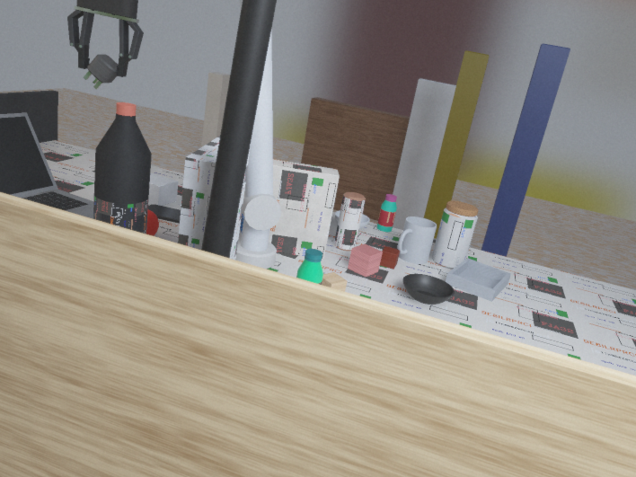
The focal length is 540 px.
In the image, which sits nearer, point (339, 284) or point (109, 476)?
point (109, 476)

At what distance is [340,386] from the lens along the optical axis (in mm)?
504

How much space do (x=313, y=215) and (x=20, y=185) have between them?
0.674m

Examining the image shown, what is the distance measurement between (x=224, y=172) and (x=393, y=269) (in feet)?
2.015

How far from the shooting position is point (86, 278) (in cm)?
55.5

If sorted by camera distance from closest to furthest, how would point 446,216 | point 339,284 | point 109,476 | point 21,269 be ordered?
point 21,269
point 109,476
point 339,284
point 446,216

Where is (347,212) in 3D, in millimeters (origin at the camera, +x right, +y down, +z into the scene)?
(69, -61, 1270)

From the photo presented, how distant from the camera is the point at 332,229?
1433 millimetres

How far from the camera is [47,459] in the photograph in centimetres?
65.4

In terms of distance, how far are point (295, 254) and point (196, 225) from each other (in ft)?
1.392

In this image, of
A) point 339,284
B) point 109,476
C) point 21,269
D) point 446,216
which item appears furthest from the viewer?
point 446,216

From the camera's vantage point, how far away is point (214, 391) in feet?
1.803

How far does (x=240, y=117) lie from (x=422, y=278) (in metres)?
0.610

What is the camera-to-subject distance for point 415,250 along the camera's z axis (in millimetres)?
1291

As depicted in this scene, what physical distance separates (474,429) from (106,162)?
2.261 ft

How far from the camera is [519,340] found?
1.027 meters

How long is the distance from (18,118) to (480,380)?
1.245 meters

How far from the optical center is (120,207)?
90.7 centimetres

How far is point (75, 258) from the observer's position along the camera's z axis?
55.2 centimetres

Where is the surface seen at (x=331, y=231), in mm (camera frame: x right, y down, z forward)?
(35, -19, 1417)

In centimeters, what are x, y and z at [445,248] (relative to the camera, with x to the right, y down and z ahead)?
(30.4, 2.4, 129.4)
